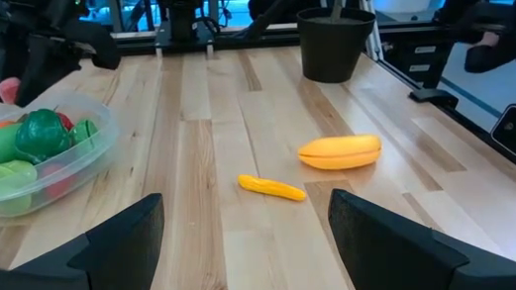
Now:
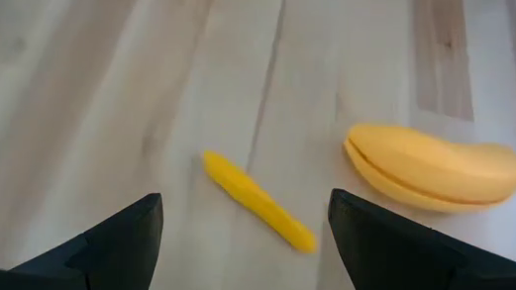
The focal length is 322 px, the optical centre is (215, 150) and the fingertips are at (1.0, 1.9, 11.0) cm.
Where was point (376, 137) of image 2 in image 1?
[310, 146]
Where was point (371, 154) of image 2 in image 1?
[314, 153]
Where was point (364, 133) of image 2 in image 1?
[306, 147]
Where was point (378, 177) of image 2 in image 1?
[320, 161]
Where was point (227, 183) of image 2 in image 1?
[254, 186]
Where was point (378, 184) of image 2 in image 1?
[323, 165]
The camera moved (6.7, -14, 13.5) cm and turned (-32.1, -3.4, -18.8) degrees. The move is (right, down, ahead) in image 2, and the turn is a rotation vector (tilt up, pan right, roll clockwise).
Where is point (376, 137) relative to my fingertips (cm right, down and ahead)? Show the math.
In image 1: (310, 146)
Lens distortion: small
Corrected for the turn = (310, 146) rotated by (32.1, 3.4, 18.8) degrees = (377, -12)
Disparity in y = -12 - 137 = -149 px
Pixels from centre = -12 - 150 = -162 px
Depth = (focal length * move down - pixels from centre * move ahead) / disparity = (322 * (-14) - (-162) * 13.5) / (-149) = (-4508 - (-2187)) / (-149) = -2321 / (-149) = 15.6 cm
Right of the camera = (x - centre x) * depth / focal length = (376 - 215) * 15.6 / 322 = 7.8 cm
Down from the camera = (y - centre y) * depth / focal length = (137 - 150) * 15.6 / 322 = -0.6 cm
From the fingertips = (right, down, depth) - fingertips = (7.8, -0.6, 15.6) - (1.0, 1.9, 11.0) = (6.8, -2.5, 4.6) cm
Is that point where the fingertips would close? no
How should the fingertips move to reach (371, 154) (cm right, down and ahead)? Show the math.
In image 1: (314, 153)
Lens distortion: small
Corrected for the turn = (314, 153) rotated by (32.1, 3.4, 18.8) degrees = (376, -2)
Disparity in y = -2 - 154 = -156 px
Pixels from centre = -2 - 150 = -152 px
Depth = (focal length * move down - pixels from centre * move ahead) / disparity = (322 * (-14) - (-152) * 13.5) / (-156) = (-4508 - (-2052)) / (-156) = -2456 / (-156) = 15.7 cm
Right of the camera = (x - centre x) * depth / focal length = (371 - 215) * 15.7 / 322 = 7.6 cm
Down from the camera = (y - centre y) * depth / focal length = (154 - 150) * 15.7 / 322 = 0.2 cm
From the fingertips = (right, down, depth) - fingertips = (7.6, 0.2, 15.7) - (1.0, 1.9, 11.0) = (6.6, -1.7, 4.7) cm
Is that point where the fingertips would close? no
